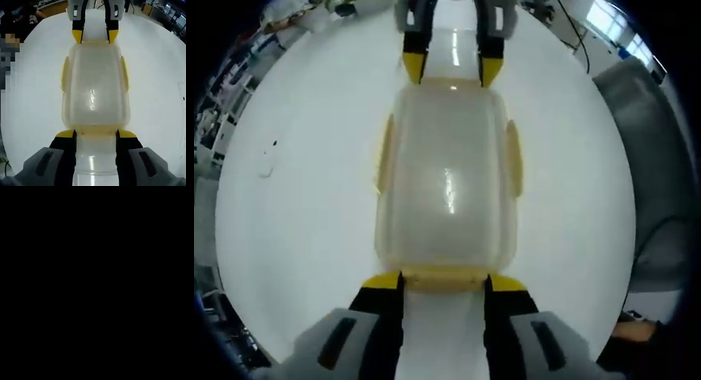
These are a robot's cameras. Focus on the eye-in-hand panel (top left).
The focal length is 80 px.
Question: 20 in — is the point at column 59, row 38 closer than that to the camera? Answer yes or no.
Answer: yes

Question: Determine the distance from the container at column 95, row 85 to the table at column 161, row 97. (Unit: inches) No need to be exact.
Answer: 6 in

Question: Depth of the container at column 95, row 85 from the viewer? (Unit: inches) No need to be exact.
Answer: 5 in

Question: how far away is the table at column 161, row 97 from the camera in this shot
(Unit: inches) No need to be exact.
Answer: 5 in

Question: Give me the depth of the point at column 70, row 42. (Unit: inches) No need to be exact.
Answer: 7 in

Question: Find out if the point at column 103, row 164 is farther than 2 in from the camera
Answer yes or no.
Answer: yes

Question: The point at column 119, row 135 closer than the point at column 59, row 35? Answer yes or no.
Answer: yes

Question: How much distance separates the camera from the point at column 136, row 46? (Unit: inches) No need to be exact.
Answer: 7 in

